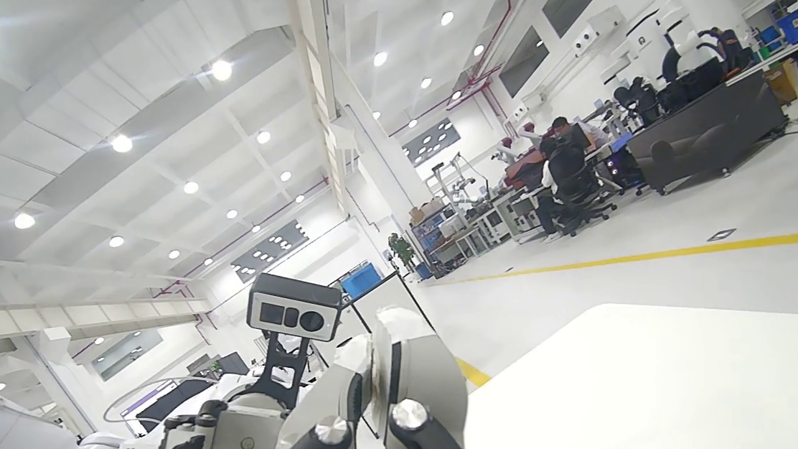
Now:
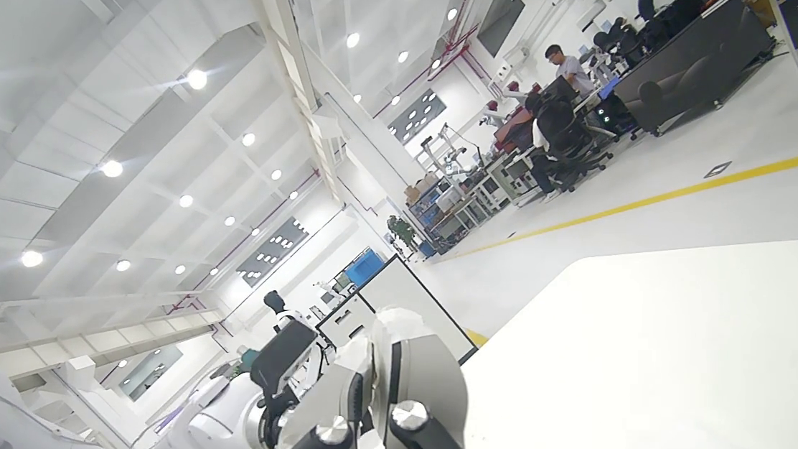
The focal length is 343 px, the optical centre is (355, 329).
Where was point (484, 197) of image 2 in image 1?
[486, 229]
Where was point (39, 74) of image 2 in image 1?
[60, 34]
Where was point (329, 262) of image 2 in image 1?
[324, 270]
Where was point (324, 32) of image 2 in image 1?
[353, 46]
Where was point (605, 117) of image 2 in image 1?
[613, 169]
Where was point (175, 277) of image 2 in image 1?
[167, 261]
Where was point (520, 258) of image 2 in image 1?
[516, 294]
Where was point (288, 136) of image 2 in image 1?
[303, 141]
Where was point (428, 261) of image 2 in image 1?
[422, 283]
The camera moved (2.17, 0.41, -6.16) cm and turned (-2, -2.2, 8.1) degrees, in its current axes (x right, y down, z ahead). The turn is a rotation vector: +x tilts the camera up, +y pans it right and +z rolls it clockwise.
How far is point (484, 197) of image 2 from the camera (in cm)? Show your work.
Same point in image 1: (486, 229)
Lens distortion: small
Corrected for the turn = (486, 229) rotated by (2, 2.2, -8.1) degrees = (486, 195)
Shift in x = 486 - 484 = 2 px, too small to triangulate
Depth: about 611.6 cm
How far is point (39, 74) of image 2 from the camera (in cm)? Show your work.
Same point in image 1: (60, 34)
Lens distortion: too large to triangulate
Depth: about 227.6 cm
